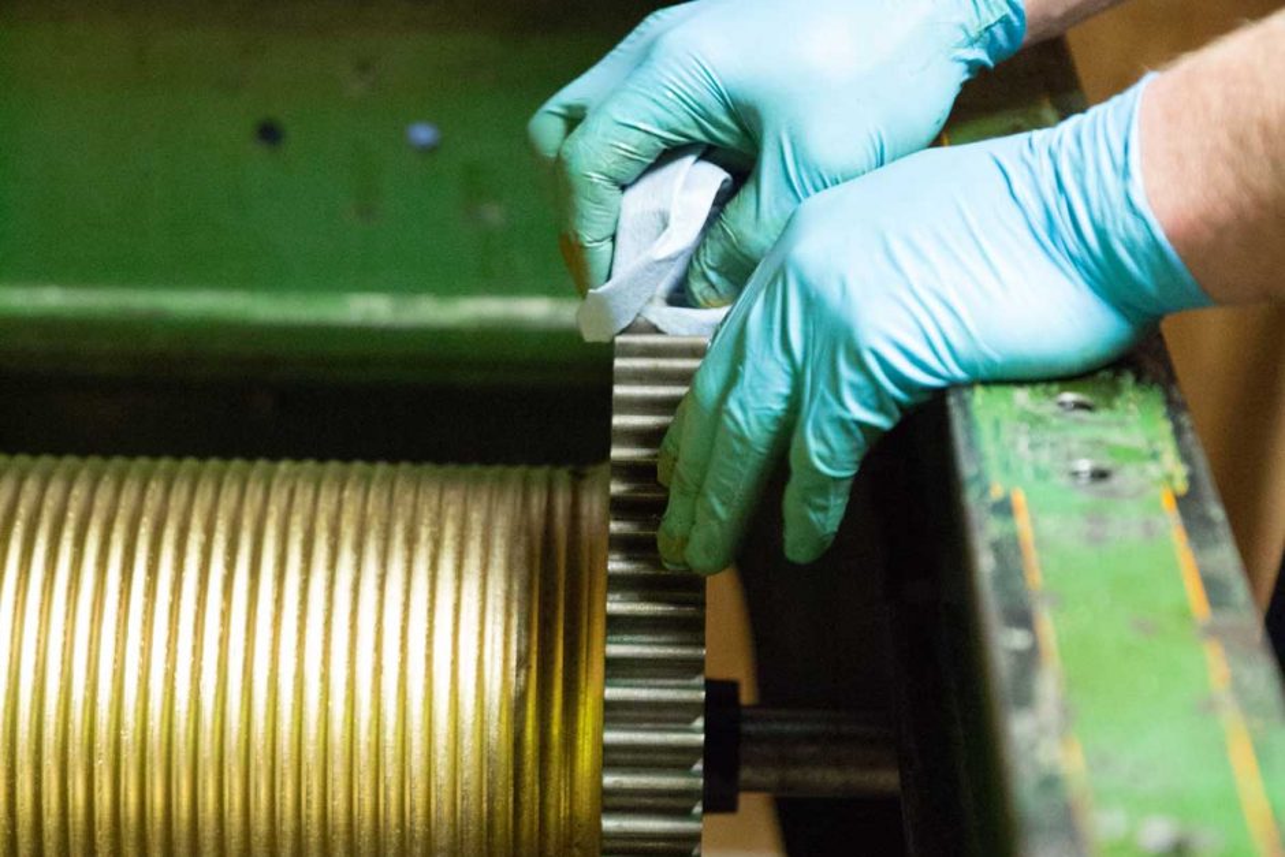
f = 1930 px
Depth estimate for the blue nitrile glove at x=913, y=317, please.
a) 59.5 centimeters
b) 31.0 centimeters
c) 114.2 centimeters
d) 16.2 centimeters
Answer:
a)
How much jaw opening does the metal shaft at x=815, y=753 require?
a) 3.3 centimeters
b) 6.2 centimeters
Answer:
a)
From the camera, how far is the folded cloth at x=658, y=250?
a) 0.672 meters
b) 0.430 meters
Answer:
a)
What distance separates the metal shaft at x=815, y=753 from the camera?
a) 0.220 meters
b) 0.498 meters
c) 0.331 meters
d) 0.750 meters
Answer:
d)
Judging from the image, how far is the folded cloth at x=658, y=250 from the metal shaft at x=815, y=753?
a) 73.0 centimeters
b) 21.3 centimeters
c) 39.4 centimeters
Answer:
b)
